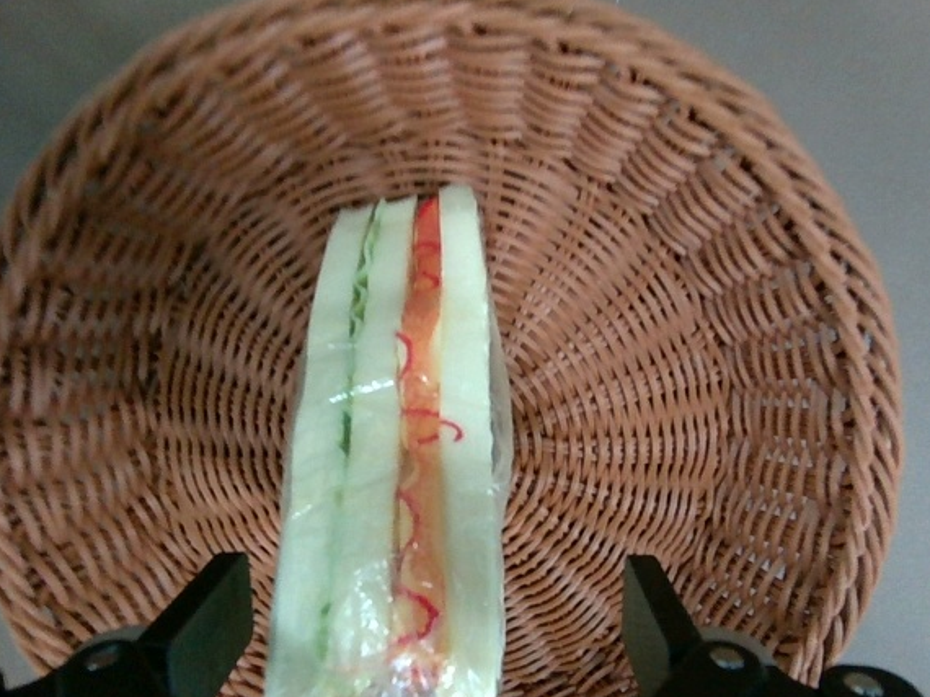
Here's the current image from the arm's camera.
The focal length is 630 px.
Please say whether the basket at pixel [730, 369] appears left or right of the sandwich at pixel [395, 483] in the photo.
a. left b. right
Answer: b
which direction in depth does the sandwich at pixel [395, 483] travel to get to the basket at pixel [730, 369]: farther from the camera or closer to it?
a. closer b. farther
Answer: b
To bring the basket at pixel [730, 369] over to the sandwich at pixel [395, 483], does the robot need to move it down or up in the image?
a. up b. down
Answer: b
